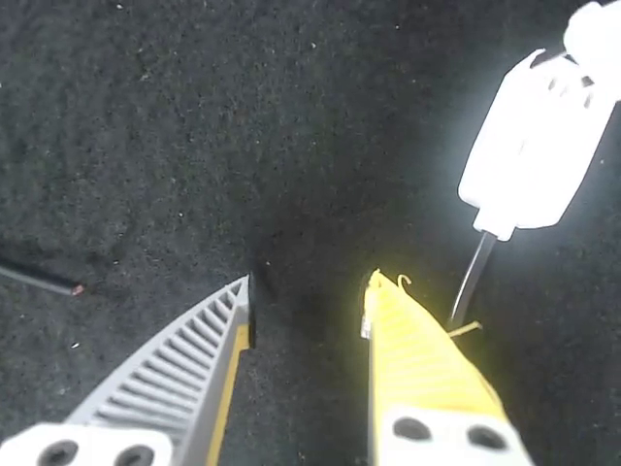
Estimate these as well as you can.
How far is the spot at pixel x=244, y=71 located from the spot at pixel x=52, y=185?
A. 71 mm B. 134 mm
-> A. 71 mm
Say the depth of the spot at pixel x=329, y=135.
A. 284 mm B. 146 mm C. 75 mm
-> B. 146 mm
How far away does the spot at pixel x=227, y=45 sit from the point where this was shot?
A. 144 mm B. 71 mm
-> A. 144 mm
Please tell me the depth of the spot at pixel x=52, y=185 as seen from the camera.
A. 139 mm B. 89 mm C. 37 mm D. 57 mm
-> A. 139 mm
